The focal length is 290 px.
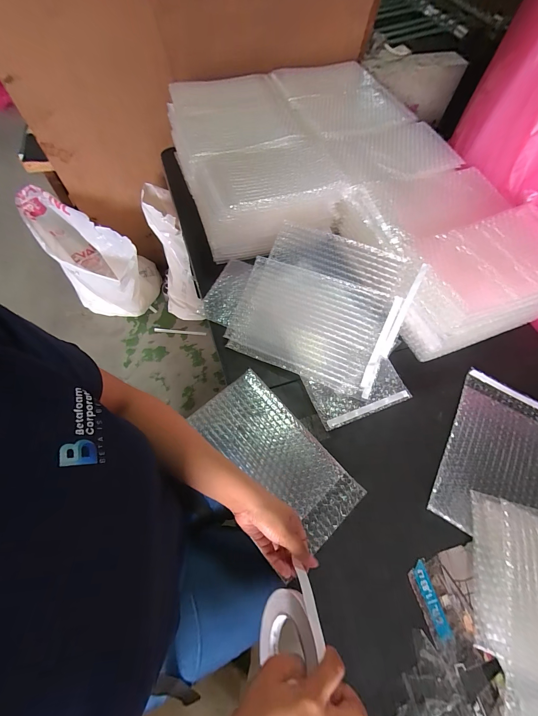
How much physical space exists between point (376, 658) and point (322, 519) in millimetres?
171

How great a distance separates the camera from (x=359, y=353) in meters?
0.562

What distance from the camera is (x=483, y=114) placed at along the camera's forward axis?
708 millimetres

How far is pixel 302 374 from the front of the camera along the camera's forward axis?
0.570 meters

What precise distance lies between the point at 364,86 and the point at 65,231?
1.188 meters

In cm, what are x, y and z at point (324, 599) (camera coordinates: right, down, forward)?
(7.7, 34.0, 41.7)

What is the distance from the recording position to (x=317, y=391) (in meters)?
0.563

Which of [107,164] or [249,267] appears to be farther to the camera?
[107,164]

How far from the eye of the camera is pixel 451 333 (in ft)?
1.691

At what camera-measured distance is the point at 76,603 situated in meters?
0.204

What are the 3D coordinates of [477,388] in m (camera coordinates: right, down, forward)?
(0.410, 0.059, 0.596)

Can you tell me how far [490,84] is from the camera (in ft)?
2.313

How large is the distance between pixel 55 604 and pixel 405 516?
0.479 meters

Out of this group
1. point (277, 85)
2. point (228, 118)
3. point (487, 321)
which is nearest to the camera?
point (487, 321)

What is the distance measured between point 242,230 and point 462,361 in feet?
1.781

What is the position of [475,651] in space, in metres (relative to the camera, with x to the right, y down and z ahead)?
(0.285, 0.408, 0.422)

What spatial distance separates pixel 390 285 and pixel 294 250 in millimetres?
200

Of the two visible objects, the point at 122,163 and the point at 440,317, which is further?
the point at 122,163

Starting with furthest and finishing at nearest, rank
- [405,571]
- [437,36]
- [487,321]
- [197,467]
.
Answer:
[437,36]
[487,321]
[405,571]
[197,467]

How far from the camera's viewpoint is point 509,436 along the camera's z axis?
0.558 m

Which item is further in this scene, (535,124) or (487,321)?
(535,124)

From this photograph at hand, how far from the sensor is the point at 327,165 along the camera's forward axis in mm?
679

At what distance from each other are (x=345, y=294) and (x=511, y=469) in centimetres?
42.6
